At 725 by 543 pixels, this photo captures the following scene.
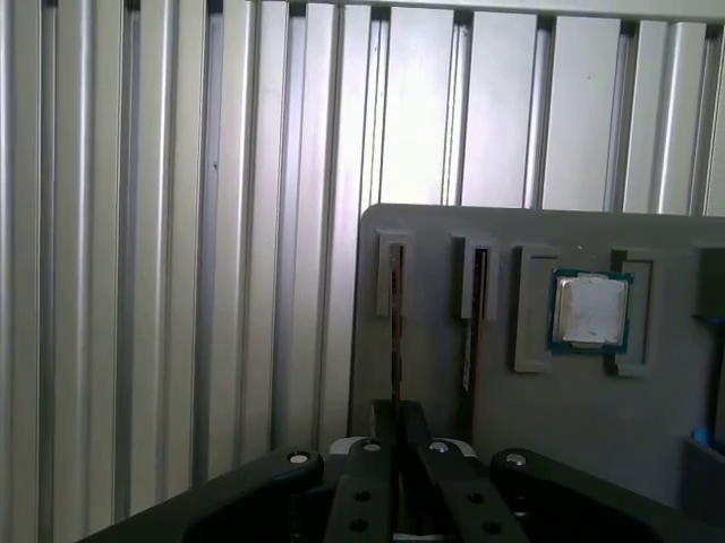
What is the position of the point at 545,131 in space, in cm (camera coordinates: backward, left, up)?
(-21.5, -8.8, 7.0)

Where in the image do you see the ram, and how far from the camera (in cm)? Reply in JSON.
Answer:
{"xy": [395, 322], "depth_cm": 20.1}

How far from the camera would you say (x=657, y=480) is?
8.53 inches

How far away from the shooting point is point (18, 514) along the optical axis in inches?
9.18

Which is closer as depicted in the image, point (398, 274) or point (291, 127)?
point (398, 274)

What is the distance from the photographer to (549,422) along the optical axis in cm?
21.6

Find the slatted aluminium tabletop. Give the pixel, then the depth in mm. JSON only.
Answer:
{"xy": [171, 226], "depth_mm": 222}

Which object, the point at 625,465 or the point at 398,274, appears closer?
the point at 398,274

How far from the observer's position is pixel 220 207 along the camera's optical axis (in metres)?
0.22

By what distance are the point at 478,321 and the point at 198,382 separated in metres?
0.14

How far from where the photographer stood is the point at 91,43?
21.7 cm

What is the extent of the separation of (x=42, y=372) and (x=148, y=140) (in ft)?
0.43

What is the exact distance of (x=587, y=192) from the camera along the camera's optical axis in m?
0.22

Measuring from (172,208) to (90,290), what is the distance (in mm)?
60

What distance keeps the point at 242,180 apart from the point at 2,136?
0.399 feet

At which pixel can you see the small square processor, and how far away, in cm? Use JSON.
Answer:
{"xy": [589, 309], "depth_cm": 20.0}

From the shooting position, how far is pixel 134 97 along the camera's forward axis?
0.720 feet

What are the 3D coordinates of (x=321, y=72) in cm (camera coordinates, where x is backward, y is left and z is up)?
(-21.5, 2.0, 9.8)

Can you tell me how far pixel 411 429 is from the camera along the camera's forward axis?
0.13 meters

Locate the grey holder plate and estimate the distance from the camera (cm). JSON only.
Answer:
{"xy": [436, 375], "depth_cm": 21.5}
